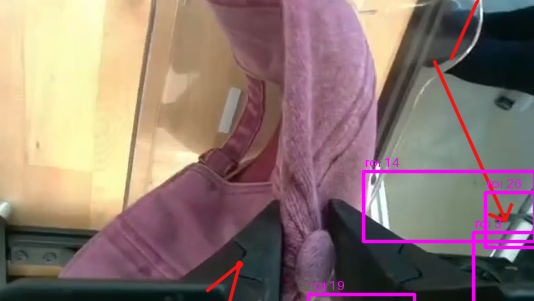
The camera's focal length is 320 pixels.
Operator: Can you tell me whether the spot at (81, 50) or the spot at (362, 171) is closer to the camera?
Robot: The spot at (362, 171)
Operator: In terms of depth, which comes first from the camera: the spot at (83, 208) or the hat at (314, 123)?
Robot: The hat at (314, 123)
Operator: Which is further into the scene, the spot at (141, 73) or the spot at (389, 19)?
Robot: The spot at (389, 19)
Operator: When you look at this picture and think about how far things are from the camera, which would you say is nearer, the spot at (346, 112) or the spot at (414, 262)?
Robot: The spot at (414, 262)
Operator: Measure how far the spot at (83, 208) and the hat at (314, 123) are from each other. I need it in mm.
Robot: 238 mm
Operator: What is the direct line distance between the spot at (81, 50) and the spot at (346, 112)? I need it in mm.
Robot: 201 mm
